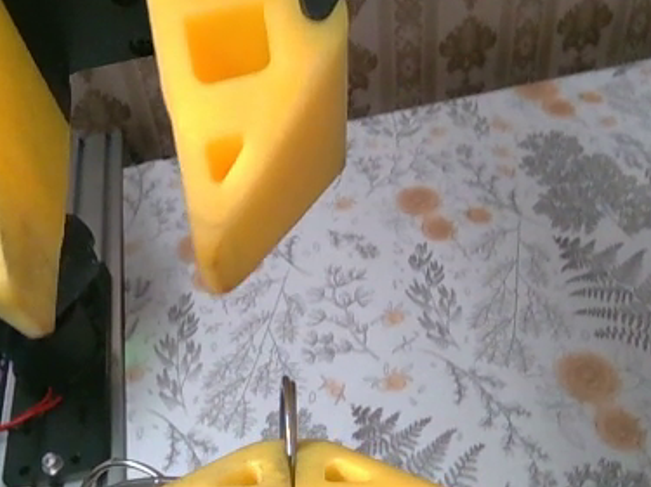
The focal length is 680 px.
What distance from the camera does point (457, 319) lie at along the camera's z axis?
524 millimetres

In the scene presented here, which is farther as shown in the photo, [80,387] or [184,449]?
[80,387]

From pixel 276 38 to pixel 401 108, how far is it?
75.0 centimetres

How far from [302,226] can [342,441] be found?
0.216 meters

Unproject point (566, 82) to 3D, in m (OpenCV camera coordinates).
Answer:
(0.260, -0.175, 0.742)

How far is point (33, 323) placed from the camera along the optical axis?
0.287ft

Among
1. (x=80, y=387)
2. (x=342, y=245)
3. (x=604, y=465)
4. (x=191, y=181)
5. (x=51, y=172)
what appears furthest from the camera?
(x=342, y=245)

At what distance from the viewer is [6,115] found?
0.310 feet

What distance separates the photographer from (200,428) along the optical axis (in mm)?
472

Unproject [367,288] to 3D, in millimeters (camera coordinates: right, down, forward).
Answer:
(33, 36, 553)

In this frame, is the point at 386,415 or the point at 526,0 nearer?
the point at 386,415

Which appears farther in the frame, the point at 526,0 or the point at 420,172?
the point at 526,0

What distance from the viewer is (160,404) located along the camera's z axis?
488 mm

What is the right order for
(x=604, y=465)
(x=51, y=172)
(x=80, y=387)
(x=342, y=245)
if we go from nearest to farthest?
1. (x=51, y=172)
2. (x=604, y=465)
3. (x=80, y=387)
4. (x=342, y=245)

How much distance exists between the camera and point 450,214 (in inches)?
23.97

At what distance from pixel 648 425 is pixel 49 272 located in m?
0.447

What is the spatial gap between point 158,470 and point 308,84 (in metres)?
0.418

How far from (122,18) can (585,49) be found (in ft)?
2.601

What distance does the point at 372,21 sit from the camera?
0.732 m

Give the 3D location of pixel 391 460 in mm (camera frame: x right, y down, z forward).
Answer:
(42, 140, 448)

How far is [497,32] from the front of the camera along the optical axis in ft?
2.552

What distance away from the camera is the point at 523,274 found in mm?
550

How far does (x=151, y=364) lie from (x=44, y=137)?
0.425 m
